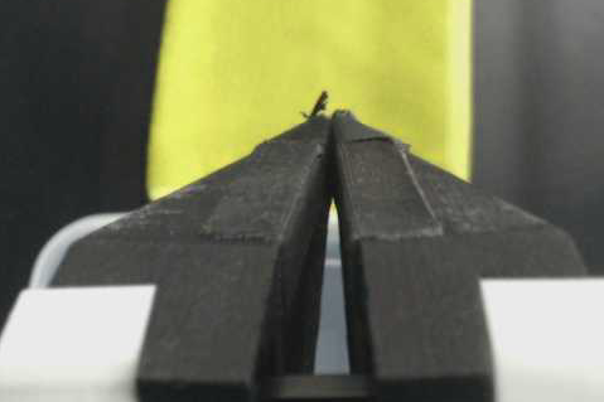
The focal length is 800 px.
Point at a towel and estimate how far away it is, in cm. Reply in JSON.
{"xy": [313, 42], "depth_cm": 39.6}
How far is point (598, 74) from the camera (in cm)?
41.0
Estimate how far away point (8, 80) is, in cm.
40.0
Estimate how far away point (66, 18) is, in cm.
40.8
